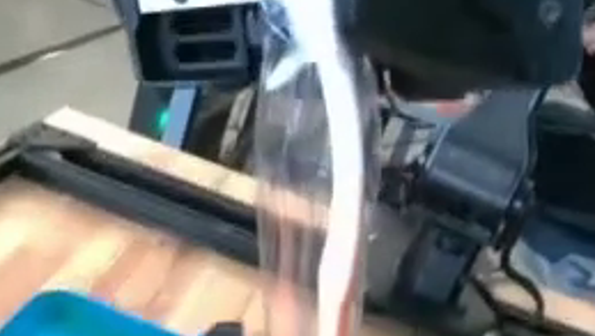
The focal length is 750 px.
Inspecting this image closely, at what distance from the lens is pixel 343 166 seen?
0.140m

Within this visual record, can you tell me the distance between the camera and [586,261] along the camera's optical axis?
209.0cm

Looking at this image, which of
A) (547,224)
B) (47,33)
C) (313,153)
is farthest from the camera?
(47,33)

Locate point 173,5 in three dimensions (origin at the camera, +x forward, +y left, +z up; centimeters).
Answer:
(22.4, 3.7, 4.7)

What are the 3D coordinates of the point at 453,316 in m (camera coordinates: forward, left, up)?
(0.609, -0.128, -0.122)

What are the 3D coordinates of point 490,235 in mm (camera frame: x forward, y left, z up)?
(589, -150, -54)

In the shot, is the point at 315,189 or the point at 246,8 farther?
the point at 246,8

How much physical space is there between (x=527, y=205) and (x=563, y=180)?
4.889ft

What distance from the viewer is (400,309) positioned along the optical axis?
0.603 m

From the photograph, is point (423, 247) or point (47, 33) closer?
point (423, 247)

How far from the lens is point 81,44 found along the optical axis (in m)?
4.155

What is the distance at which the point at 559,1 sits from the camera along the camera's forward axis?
173 millimetres

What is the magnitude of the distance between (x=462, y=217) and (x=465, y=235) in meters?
0.015

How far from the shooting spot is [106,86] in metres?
3.659

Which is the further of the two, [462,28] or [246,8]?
[246,8]

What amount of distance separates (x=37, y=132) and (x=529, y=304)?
1.570ft

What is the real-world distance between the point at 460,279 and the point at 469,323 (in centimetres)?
3.7

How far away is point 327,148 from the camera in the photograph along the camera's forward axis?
141 millimetres

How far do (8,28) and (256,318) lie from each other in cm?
386.1

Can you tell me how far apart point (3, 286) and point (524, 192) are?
0.376 m

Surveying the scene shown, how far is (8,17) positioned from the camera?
164.37 inches

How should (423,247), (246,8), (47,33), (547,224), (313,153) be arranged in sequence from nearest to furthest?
(313,153) < (246,8) < (423,247) < (547,224) < (47,33)

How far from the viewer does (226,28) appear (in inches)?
9.18
